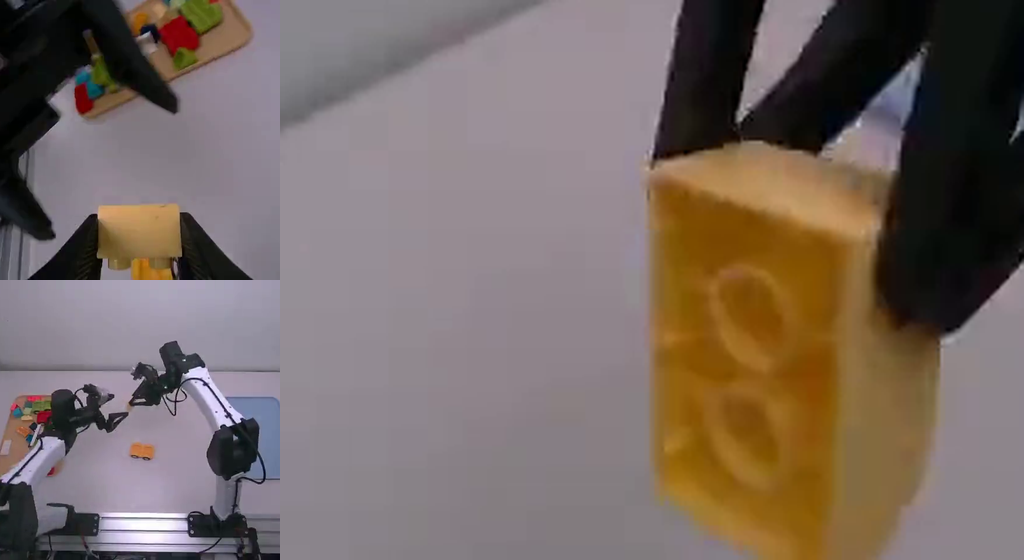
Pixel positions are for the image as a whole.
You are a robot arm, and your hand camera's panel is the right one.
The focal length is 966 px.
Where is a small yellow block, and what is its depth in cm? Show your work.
Pixel: (748, 412)
Edge pixels: (653, 378), (940, 372)
Size in the image = sqrt((940 - 653)**2 + (378 - 372)**2) = 287 px
True size ~ 3.5 cm
Depth = focal length * true size / size in the image = 966 * 3.5 / 287 = 11.8 cm
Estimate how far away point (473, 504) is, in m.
0.36
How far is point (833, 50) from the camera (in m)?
0.15
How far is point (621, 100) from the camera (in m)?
0.57
